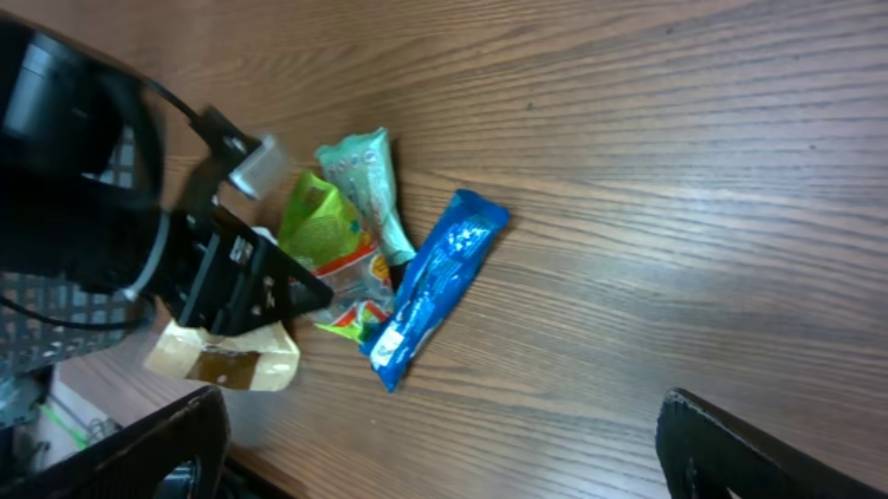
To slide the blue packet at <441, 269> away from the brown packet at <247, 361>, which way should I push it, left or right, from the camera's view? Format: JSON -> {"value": "right"}
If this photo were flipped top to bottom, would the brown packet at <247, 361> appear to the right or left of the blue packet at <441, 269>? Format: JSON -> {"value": "left"}
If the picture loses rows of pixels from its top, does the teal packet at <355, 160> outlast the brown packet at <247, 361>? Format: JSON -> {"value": "no"}
